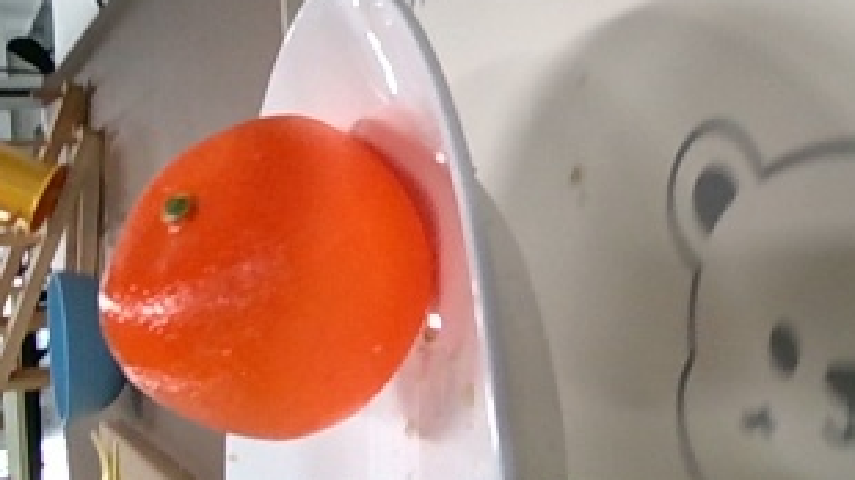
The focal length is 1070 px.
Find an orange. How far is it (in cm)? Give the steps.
Position in the image: (268, 280)
Opposite edges: (200, 420), (343, 134)
Apparent size = sqrt((343 - 200)^2 + (420 - 134)^2) = 320 px
True size ≈ 6.5 cm
Depth = focal length * true size / apparent size = 1070 * 6.5 / 320 = 21.7 cm
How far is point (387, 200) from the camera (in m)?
0.222
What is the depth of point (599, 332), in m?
0.267
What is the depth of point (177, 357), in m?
0.207
